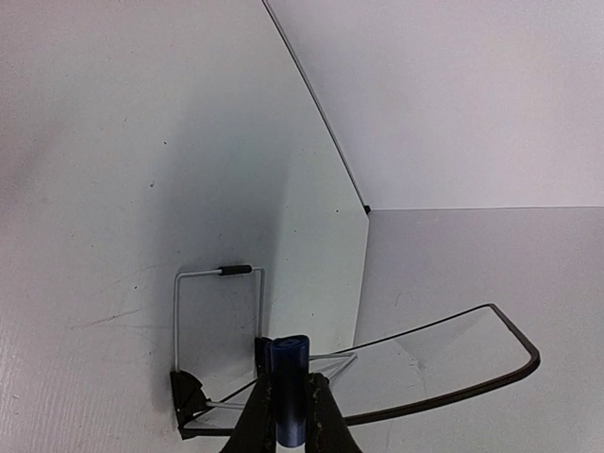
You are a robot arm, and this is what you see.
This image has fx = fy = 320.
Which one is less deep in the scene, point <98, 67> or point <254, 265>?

point <98, 67>

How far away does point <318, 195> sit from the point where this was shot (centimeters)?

63.2

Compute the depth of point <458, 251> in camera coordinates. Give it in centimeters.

90.4

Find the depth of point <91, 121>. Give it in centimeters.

20.7

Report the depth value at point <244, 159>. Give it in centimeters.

40.3

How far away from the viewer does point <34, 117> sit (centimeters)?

16.4

